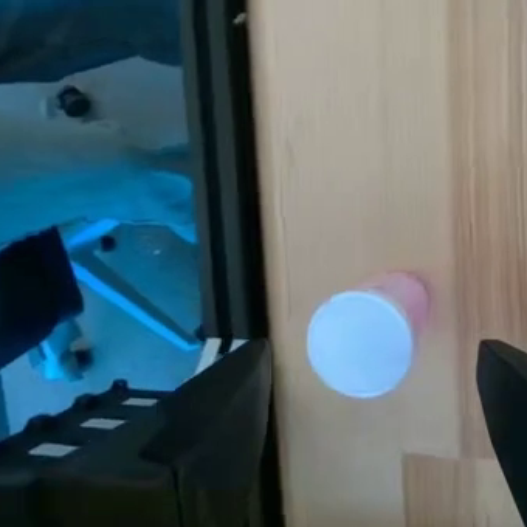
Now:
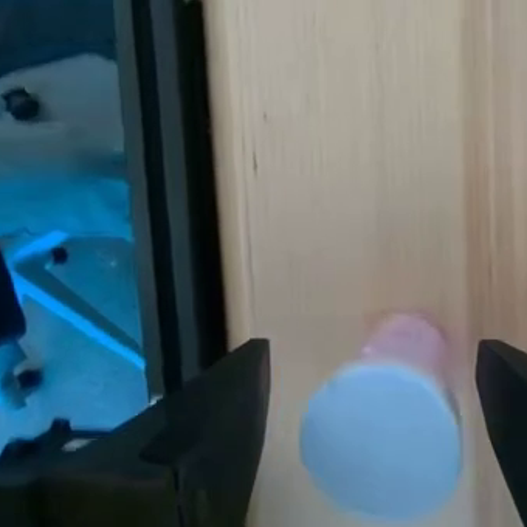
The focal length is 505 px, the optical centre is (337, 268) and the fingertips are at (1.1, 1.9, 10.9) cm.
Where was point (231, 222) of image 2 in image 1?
[269, 201]
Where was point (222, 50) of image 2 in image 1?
[263, 63]
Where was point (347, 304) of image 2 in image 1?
[358, 265]
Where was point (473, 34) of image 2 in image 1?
[457, 47]
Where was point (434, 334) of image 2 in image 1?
[420, 287]
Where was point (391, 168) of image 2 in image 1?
[393, 157]
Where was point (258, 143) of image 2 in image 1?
[290, 137]
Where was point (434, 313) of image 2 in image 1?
[424, 273]
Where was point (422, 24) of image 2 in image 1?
[417, 39]
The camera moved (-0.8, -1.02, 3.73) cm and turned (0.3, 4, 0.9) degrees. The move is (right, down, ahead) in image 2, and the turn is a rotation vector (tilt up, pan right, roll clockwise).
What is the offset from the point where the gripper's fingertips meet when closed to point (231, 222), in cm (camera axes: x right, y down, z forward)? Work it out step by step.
Match in image 1: (269, 201)
Lens distortion: small
Corrected for the turn = (269, 201) rotated by (-0.3, -4, -0.9) degrees = (232, 204)
Disparity in y = 204 - 222 = -18 px
Pixels from centre = 204 - 268 = -64 px
Depth = (focal length × move down - pixels from centre × move ahead) / disparity = (505 × (-1.02) - (-64) × 3.73) / (-18) = (-515.1 - (-238.72)) / (-18) = -276.38 / (-18) = 15.4 cm
Right of the camera = (x - centre x) × depth / focal length = (231 - 337) × 15.4 / 505 = -3.2 cm
Down from the camera = (y - centre y) × depth / focal length = (222 - 268) × 15.4 / 505 = -1.4 cm
From the fingertips = (right, down, depth) - fingertips = (-3.2, -1.4, 15.4) - (1.1, 1.9, 10.9) = (-4.3, -3.3, 4.5) cm
Would closing now pinch that exact spot? no
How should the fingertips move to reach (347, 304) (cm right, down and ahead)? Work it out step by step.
Match in image 1: (358, 265)
Lens distortion: small
Corrected for the turn = (358, 265) rotated by (-0.3, -4, -0.9) degrees = (323, 268)
Disparity in y = 268 - 304 = -36 px
Pixels from centre = 268 - 268 = 0 px
Depth = (focal length × move down - pixels from centre × move ahead) / disparity = (505 × (-1.02) - 0 × 3.73) / (-36) = (-515.1 - 0) / (-36) = -515.1 / (-36) = 14.3 cm
Right of the camera = (x - centre x) × depth / focal length = (347 - 337) × 14.3 / 505 = 0.3 cm
Down from the camera = (y - centre y) × depth / focal length = (304 - 268) × 14.3 / 505 = 1.0 cm
From the fingertips = (right, down, depth) - fingertips = (0.3, 1.0, 14.3) - (1.1, 1.9, 10.9) = (-0.8, -0.9, 3.4) cm
Would closing now pinch that exact spot? no
